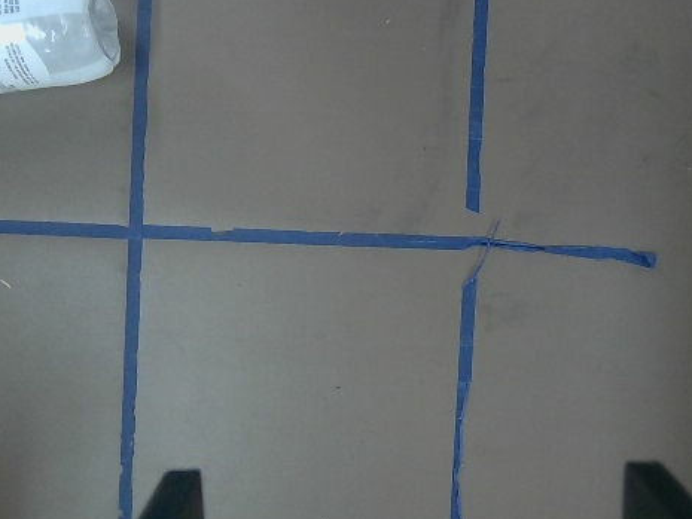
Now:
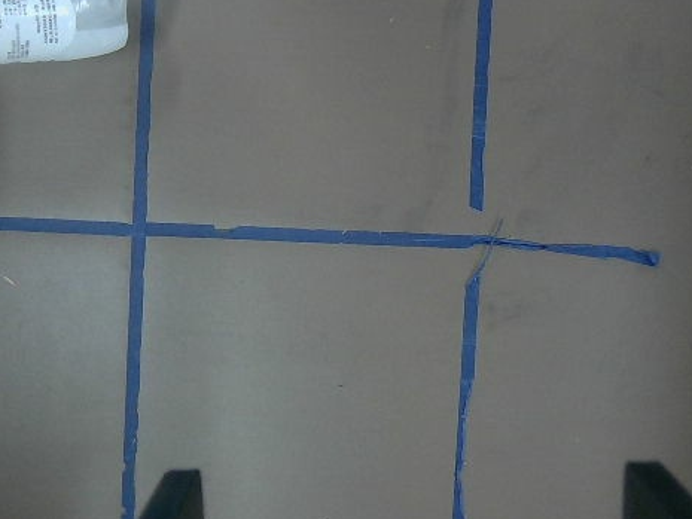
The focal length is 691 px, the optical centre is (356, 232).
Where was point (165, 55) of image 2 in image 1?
[162, 58]
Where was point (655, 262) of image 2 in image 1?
[652, 263]
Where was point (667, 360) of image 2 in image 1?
[664, 361]
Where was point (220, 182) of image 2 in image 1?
[217, 184]
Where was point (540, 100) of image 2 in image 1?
[537, 101]
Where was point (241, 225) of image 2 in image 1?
[238, 227]
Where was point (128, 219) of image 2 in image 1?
[125, 222]
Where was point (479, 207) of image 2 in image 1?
[476, 208]
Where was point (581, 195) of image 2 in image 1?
[577, 196]
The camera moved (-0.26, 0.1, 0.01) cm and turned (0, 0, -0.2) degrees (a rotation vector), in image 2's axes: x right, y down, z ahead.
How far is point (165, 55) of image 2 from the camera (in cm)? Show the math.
Same point in image 1: (162, 58)
Lens distortion: small
With the camera's turn undone = (162, 58) rotated by (0, 0, 0.2) degrees = (163, 57)
Shift in x = 163 − 165 = -2 px, too small to triangulate
Depth by eye ≈ 49.7 cm
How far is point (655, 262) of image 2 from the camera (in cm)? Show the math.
Same point in image 1: (652, 263)
Lens distortion: small
With the camera's turn undone = (652, 263) rotated by (0, 0, 0.2) degrees = (652, 264)
Shift in x = 652 − 655 = -3 px, too small to triangulate
Depth by eye ≈ 50.7 cm
